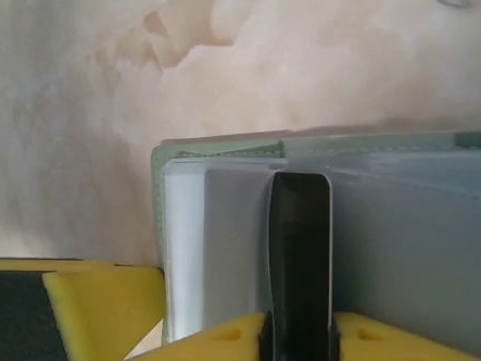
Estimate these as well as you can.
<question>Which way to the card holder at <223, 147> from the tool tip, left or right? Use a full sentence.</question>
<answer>Relative to the gripper, the card holder at <223, 147> is on the left.</answer>
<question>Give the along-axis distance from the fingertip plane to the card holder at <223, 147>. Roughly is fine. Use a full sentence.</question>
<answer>In the gripper's forward direction, the gap from the tips to the card holder at <223, 147> measures 5 cm.</answer>
